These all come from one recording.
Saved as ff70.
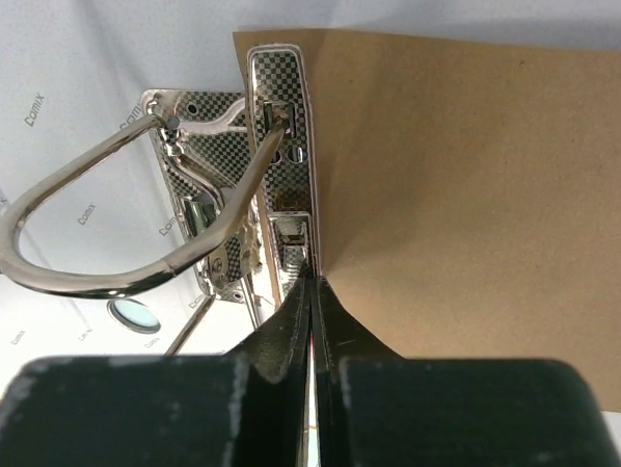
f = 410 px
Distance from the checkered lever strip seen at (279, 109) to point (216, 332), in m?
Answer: Around 0.114 m
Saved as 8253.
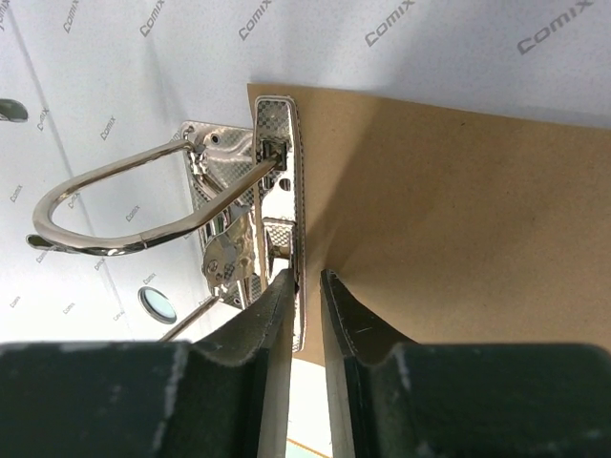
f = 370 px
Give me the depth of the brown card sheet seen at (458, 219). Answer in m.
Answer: Around 0.109 m
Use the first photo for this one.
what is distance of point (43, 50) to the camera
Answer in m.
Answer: Around 0.110 m
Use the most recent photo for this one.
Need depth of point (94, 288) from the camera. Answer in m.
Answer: Around 0.225 m
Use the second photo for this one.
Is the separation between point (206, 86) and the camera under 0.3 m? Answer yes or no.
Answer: Yes
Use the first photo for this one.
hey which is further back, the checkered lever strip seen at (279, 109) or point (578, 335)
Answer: Point (578, 335)
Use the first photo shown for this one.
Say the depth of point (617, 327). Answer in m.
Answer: Around 0.130 m
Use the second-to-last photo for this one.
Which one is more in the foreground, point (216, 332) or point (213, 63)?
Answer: Point (213, 63)
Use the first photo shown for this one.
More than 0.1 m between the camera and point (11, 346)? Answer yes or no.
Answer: Yes
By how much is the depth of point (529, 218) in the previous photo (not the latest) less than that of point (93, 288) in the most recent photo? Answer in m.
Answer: 0.115 m
